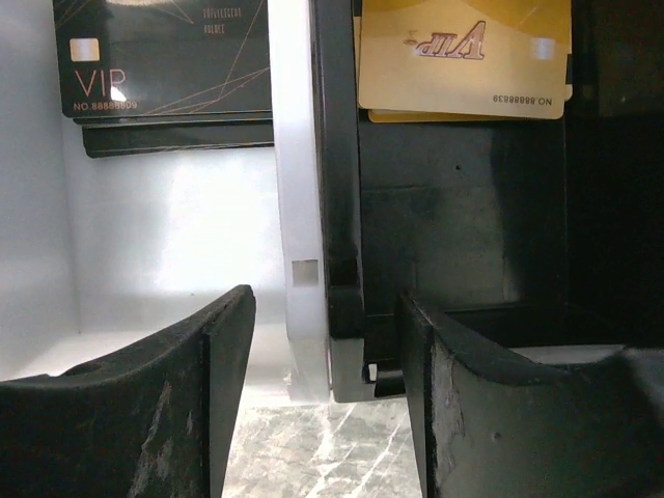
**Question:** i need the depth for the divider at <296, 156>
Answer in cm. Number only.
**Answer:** 10

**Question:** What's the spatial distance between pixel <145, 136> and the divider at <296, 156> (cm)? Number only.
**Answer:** 10

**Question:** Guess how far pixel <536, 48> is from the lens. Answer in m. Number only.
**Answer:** 0.17

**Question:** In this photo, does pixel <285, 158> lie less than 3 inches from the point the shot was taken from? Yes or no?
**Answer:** no

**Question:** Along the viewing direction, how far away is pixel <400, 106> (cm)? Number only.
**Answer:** 17

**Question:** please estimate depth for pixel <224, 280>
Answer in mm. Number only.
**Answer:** 178

